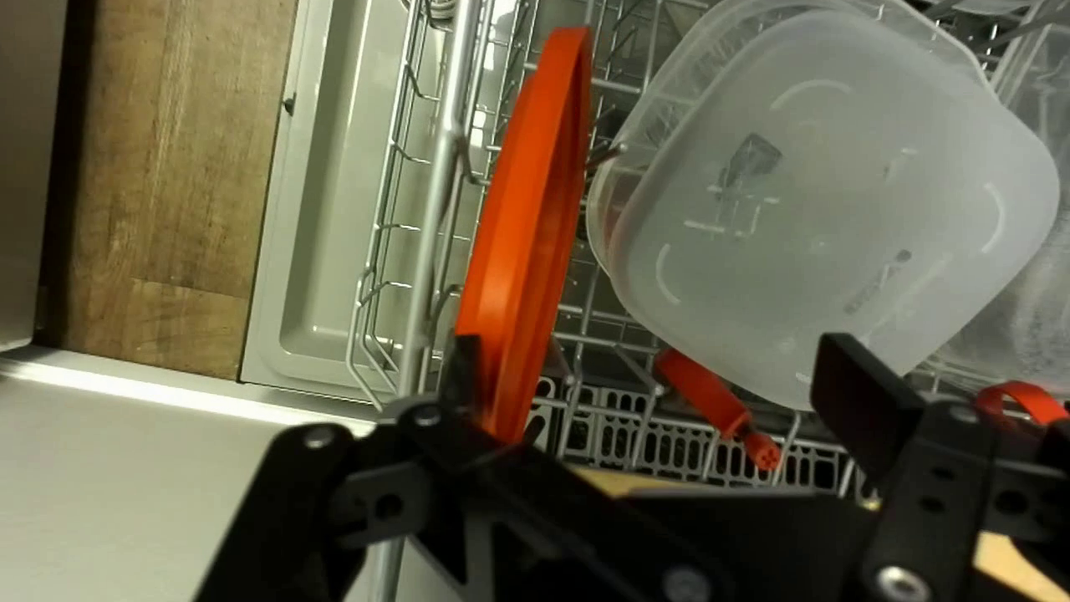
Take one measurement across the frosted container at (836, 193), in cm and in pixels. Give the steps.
Physical span ≈ 16.4 cm
Opposite edges: (697, 362), (942, 34)
Span in the image = √((942 - 697)² + (362 - 34)²) = 409 px
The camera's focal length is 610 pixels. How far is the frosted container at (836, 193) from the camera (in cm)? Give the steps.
Distance from the camera = focal length × physical span / span in the image = 610 × 16.4 / 409 = 24.5 cm
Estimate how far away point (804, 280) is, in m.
0.245
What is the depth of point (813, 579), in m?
0.080
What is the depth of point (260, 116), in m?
0.787
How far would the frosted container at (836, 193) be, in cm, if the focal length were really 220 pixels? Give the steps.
Distance from the camera = focal length × physical span / span in the image = 220 × 16.4 / 409 = 8.8 cm
